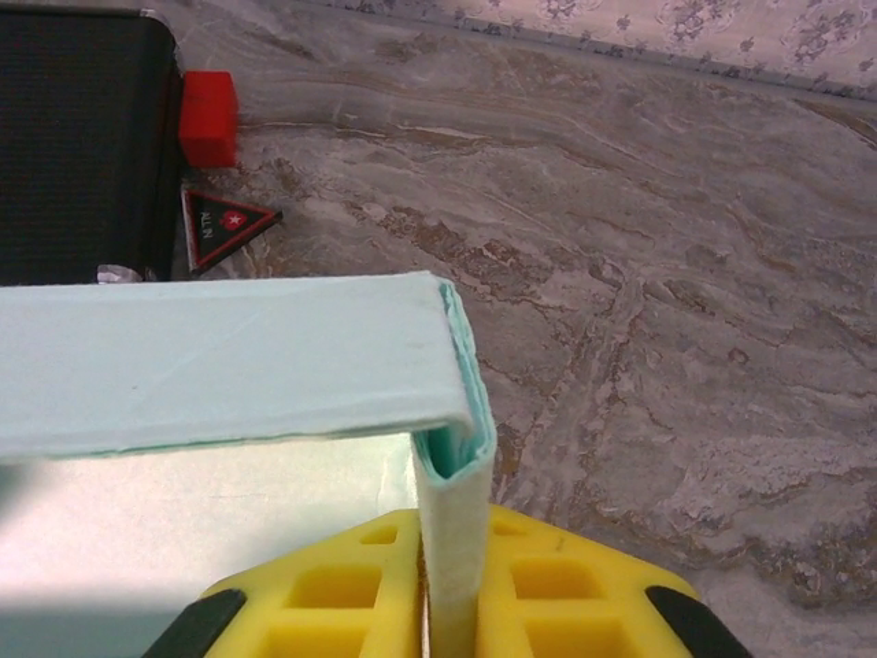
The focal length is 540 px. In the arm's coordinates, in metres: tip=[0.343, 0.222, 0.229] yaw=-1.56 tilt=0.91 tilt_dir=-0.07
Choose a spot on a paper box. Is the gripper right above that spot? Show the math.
Paper box: pixel (451, 507)
Where the gripper would land: (446, 532)
Gap right in the picture ~ -0.004 m
Gap up in the picture ~ -0.001 m
Picture right, in the arm's axes = (cos(yaw), sin(yaw)) = (cos(-1.56), sin(-1.56)) = (0.011, -1.000)
Picture up, in the arm's axes = (-sin(yaw), cos(yaw)) = (1.000, 0.011)
Move = gap right * picture right + gap up * picture up = -0.004 * (0.011, -1.000) + (-0.001) * (1.000, 0.011) = (-0.001, 0.004) m
Goal = tip + move = (0.343, 0.222) + (-0.001, 0.004) = (0.342, 0.226) m
Distance to move = sqrt((-0.001)**2 + 0.004**2) = 0.004 m
Lined up (within 0.02 m)? 0.004 < 0.02, so yes
